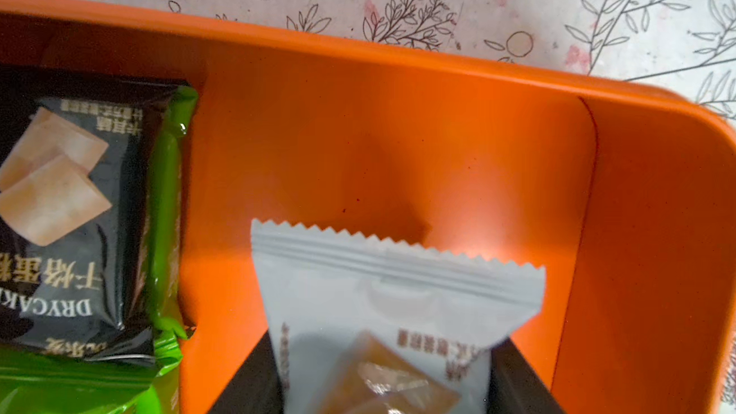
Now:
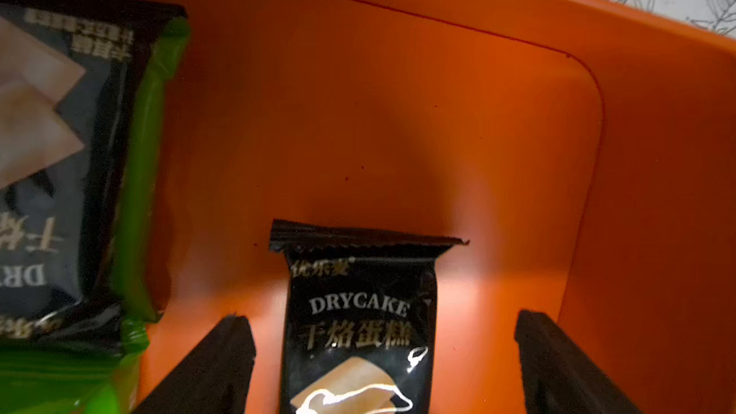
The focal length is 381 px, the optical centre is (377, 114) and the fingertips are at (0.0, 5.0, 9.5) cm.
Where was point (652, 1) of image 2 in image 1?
[647, 19]
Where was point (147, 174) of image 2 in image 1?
[170, 216]
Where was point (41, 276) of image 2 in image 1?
[88, 308]
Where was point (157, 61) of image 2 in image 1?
[171, 122]
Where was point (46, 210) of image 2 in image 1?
[88, 256]
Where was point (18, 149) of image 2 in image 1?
[63, 210]
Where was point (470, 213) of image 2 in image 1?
[465, 233]
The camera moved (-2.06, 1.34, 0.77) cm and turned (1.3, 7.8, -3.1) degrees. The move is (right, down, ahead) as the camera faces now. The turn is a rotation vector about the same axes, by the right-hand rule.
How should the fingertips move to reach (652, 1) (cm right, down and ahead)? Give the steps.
In image 1: (647, 19)
Lens distortion: small
Without the rotation = (647, 19) rotated by (-1.3, -7.8, 3.1) degrees = (578, 48)
Shift in x = 578 - 652 = -74 px
Pixels from centre = 578 - 377 = 201 px
Depth = (focal length * move right - pixels from centre * move ahead) / shift = (381 * (-2.06) - 201 * 0.77) / (-74) = (-784.86 - 154.77) / (-74) = -939.63 / (-74) = 12.7 cm
Right of the camera ≈ 9.2 cm
Down from the camera ≈ -3.5 cm
From the fingertips = (right, down, depth) - fingertips = (9.2, -3.5, 12.7) - (0.0, 5.0, 9.5) = (9.2, -8.5, 3.2) cm
Between the fingers? no
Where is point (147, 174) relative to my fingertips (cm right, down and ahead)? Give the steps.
In image 1: (170, 216)
Lens distortion: small
Without the rotation = (170, 216) rotated by (-1.3, -7.8, 3.1) degrees = (89, 221)
Shift in x = 89 - 147 = -58 px
Pixels from centre = 89 - 377 = -288 px
Depth = (focal length * move right - pixels from centre * move ahead) / shift = (381 * (-2.06) - (-288) * 0.77) / (-58) = (-784.86 - (-221.76)) / (-58) = -563.1 / (-58) = 9.7 cm
Right of the camera = (x - centre x) * depth / focal length = (147 - 377) * 9.7 / 381 = -5.9 cm
Down from the camera = (y - centre y) * depth / focal length = (174 - 114) * 9.7 / 381 = 1.5 cm
From the fingertips = (right, down, depth) - fingertips = (-5.9, 1.5, 9.7) - (0.0, 5.0, 9.5) = (-5.9, -3.5, 0.2) cm
Between the fingers? no
